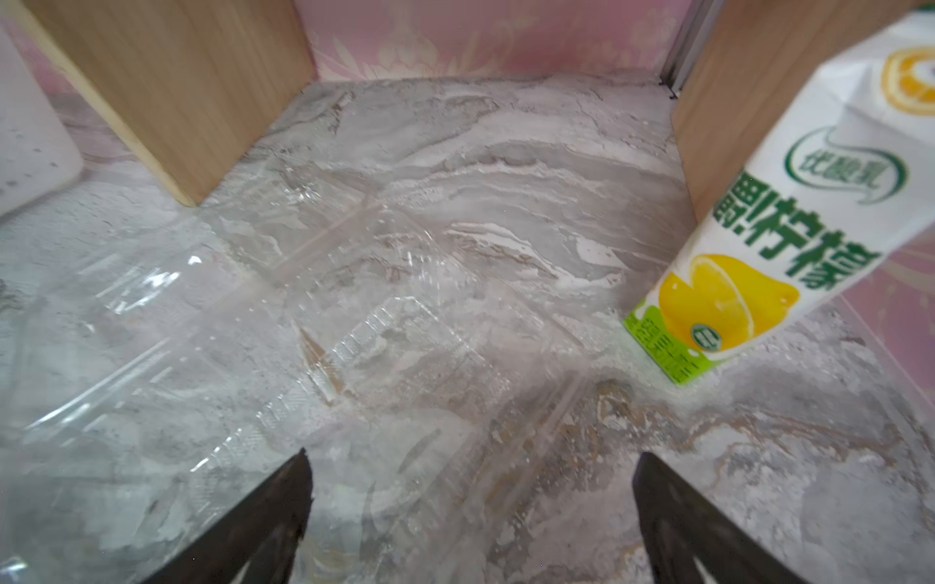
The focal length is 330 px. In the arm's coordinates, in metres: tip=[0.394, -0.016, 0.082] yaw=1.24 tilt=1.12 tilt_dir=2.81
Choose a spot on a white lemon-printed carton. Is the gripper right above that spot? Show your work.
White lemon-printed carton: pixel (759, 228)
Spot straight below the gripper: (467, 503)
Error right in the picture ≈ 0.101 m
Error up in the picture ≈ 0.069 m
Picture right, in the arm's axes = (cos(yaw), sin(yaw)) = (cos(1.24), sin(1.24)) = (0.325, 0.946)
Picture up, in the arm's axes = (-sin(yaw), cos(yaw)) = (-0.946, 0.325)
Move = error right × picture right + error up × picture up = 0.101 × (0.325, 0.946) + 0.069 × (-0.946, 0.325) = (-0.032, 0.118) m
Target = tip + move = (0.394, -0.016) + (-0.032, 0.118) = (0.362, 0.102) m
Length of the move = √((-0.032)² + 0.118²) = 0.122 m
Lined up (within 0.02 m)? 0.122 ≥ 0.02, so no
